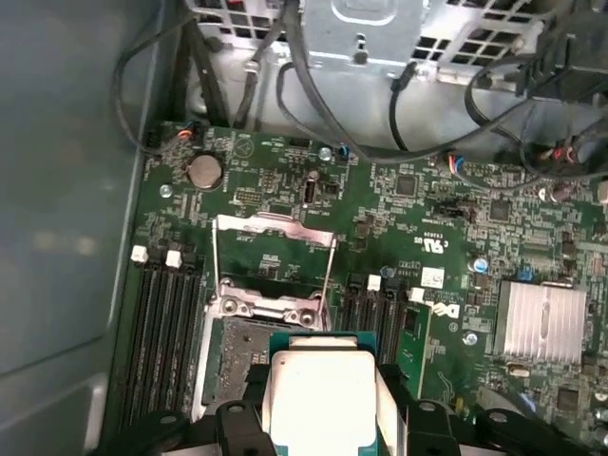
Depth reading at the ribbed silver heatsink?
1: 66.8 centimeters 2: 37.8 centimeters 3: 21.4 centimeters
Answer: 3
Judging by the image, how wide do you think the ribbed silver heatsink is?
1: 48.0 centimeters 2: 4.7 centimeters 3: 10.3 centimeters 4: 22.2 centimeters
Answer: 2
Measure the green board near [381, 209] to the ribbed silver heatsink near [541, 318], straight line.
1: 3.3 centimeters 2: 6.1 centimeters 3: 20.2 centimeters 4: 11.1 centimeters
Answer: 4
